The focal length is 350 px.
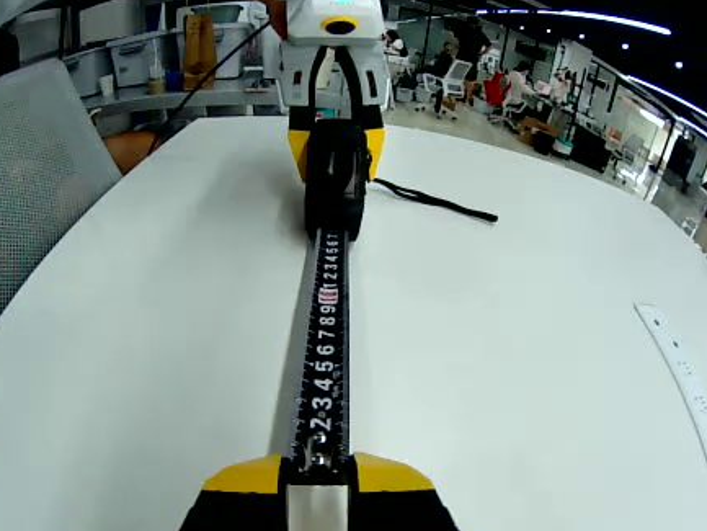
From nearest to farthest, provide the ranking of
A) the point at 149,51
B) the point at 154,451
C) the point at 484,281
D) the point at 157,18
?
1. the point at 154,451
2. the point at 484,281
3. the point at 149,51
4. the point at 157,18

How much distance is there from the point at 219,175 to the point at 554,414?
379mm

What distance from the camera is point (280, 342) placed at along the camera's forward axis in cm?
19.1

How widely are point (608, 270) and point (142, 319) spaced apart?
45.3 centimetres

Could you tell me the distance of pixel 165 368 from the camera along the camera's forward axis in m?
0.16

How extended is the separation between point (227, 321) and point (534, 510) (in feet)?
0.68

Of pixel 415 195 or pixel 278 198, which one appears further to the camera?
pixel 415 195

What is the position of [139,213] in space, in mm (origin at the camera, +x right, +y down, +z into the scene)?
(-201, -54, 281)

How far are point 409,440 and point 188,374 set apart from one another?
0.12 m

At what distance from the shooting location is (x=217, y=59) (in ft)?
3.37

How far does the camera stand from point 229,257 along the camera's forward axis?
0.24 meters

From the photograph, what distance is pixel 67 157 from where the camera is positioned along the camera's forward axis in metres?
0.27

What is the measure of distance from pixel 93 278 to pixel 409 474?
249mm

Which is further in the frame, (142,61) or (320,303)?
(142,61)

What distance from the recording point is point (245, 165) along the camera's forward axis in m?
0.38

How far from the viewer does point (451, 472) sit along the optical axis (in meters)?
0.14

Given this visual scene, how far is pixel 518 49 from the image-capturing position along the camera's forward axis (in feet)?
14.66

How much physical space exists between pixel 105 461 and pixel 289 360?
115 mm

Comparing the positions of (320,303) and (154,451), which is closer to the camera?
(154,451)

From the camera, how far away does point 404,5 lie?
169.87 inches

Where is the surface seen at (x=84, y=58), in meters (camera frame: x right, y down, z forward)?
(-1.091, -0.923, 0.925)

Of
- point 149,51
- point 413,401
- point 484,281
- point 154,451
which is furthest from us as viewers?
point 149,51

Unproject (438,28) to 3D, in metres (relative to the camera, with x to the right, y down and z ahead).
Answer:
(1.415, -3.758, 4.430)
